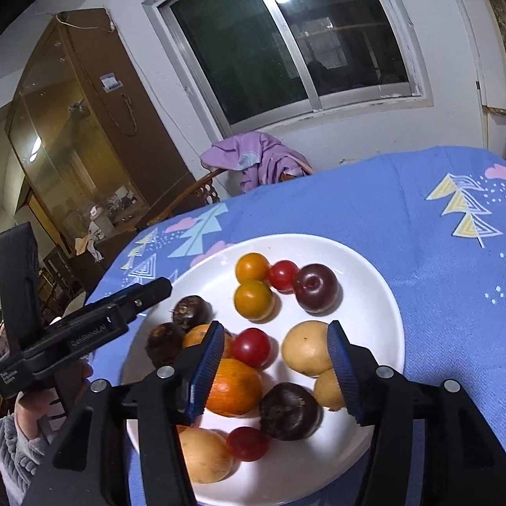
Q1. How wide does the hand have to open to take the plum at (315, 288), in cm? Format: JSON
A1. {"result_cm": 3.6}

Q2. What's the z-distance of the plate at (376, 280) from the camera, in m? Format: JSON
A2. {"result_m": 0.171}

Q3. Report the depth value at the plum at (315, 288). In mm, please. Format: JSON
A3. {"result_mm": 184}

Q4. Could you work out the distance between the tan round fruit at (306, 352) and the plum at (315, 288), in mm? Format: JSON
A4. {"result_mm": 53}

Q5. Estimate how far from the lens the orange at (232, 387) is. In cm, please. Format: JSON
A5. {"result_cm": 13.6}

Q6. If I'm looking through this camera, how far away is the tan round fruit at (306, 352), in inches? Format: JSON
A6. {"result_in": 5.9}

